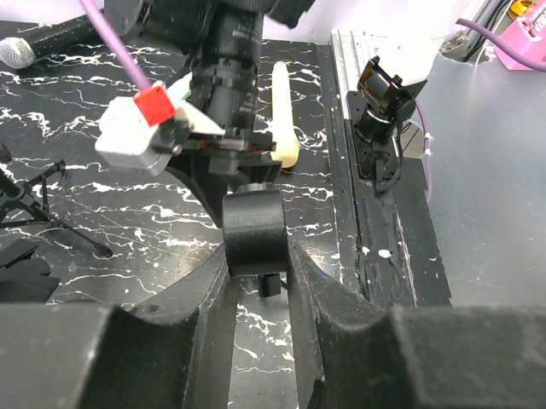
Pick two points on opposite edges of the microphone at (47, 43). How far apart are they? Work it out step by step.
Physical size ≈ 4.9 cm
Edge pixels: (43, 28), (51, 54)
Apparent size = √((51 - 43)² + (54 - 28)²) = 27 px
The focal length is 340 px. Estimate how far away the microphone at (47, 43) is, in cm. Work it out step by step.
Depth = focal length × physical size / apparent size = 340 × 4.9 / 27 = 61.7 cm
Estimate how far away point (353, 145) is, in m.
0.583
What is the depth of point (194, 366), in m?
0.058
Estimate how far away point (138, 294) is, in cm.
43.4
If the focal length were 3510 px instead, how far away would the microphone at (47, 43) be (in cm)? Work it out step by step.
Depth = focal length × physical size / apparent size = 3510 × 4.9 / 27 = 637.0 cm
